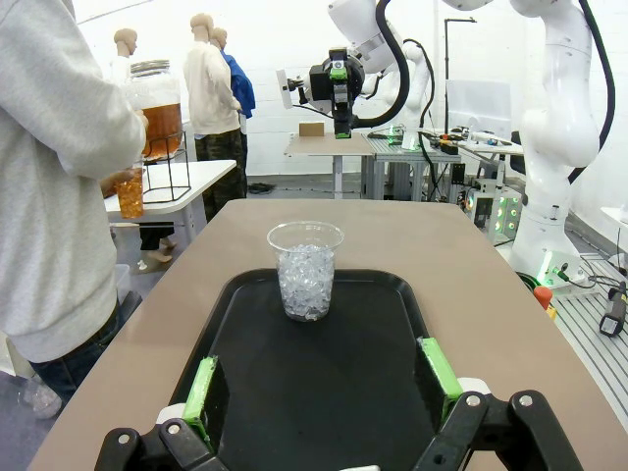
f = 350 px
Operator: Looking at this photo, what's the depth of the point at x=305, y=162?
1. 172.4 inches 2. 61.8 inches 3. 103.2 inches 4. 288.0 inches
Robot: 1
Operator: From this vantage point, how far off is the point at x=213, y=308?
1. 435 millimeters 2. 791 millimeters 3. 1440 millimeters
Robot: 1
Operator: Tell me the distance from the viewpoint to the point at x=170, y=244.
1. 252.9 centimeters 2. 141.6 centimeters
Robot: 1
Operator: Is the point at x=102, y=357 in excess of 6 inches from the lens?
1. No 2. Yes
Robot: 2
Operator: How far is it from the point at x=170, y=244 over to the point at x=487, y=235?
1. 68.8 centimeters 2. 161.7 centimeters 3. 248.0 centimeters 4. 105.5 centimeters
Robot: 3
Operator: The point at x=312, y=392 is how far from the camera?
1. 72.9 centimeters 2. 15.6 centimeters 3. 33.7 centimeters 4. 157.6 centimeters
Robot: 3
